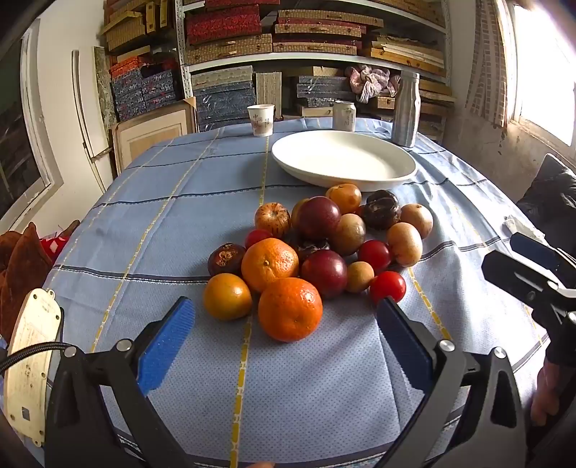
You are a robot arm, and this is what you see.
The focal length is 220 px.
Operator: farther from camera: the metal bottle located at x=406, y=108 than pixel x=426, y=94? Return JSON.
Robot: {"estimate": false}
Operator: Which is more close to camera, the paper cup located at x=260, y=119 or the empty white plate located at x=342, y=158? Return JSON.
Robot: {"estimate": "empty white plate"}
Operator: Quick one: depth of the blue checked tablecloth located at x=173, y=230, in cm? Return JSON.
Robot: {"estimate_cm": 26.5}
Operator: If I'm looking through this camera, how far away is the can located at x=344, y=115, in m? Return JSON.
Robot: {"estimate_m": 0.521}
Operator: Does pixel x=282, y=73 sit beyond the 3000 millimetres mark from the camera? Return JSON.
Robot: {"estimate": false}
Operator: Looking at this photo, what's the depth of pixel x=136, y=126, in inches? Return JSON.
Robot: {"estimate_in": 42.7}
